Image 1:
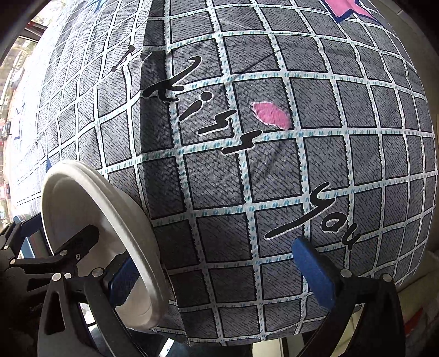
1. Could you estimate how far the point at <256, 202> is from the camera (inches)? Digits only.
5.2
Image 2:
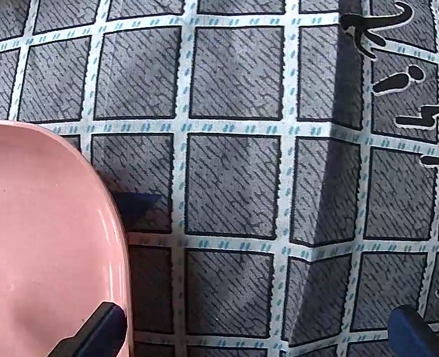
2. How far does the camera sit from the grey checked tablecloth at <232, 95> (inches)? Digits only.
5.7
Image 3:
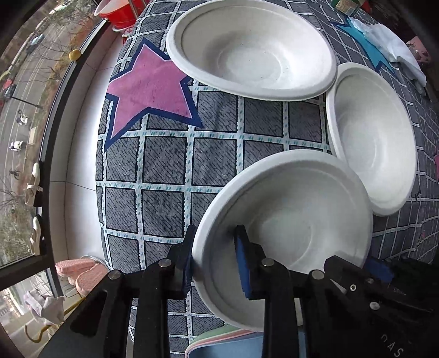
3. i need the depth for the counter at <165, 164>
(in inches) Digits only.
5.1
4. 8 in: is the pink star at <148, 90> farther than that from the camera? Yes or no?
no
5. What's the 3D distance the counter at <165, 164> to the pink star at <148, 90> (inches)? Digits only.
2.8
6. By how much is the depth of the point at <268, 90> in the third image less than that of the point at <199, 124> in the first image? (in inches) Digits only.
1.5
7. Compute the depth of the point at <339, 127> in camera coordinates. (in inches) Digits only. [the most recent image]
5.0
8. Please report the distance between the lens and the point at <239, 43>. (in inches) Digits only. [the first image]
4.3
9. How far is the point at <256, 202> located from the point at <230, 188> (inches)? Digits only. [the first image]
0.9
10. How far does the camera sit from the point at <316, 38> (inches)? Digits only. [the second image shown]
5.4
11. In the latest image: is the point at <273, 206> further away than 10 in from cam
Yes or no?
no
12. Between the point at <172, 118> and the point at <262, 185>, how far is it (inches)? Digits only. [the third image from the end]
3.6
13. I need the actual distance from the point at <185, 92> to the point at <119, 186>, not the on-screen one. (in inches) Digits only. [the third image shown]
3.9
